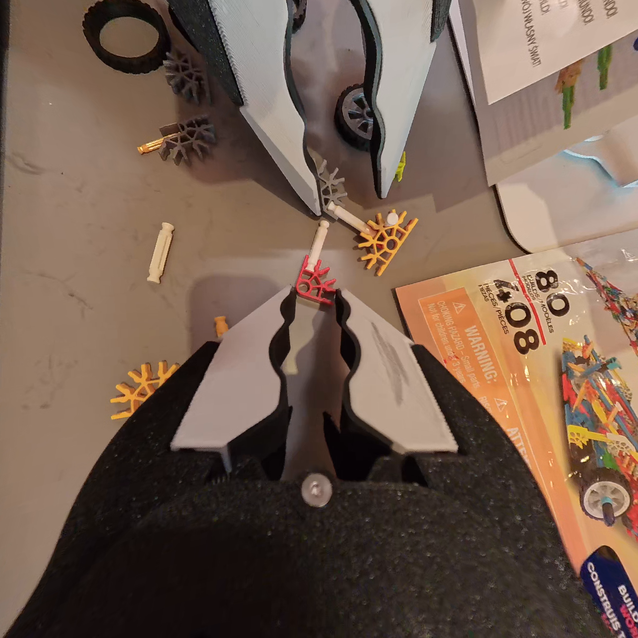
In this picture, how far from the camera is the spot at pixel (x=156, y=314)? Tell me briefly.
Estimated at 142 mm.
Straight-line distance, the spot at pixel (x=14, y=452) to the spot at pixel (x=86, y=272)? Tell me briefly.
~89 mm
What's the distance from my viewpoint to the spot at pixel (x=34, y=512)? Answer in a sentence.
The spot at pixel (x=34, y=512) sits about 120 mm away.
